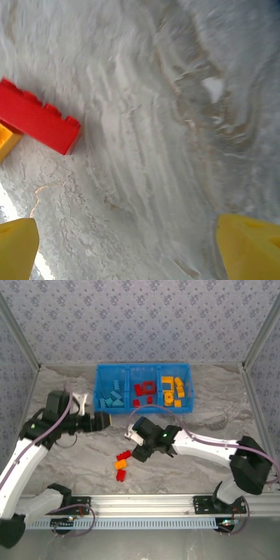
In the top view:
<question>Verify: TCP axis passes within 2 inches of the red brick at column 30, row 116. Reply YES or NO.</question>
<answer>NO</answer>
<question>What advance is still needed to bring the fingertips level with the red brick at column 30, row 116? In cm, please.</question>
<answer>6.4 centimeters</answer>
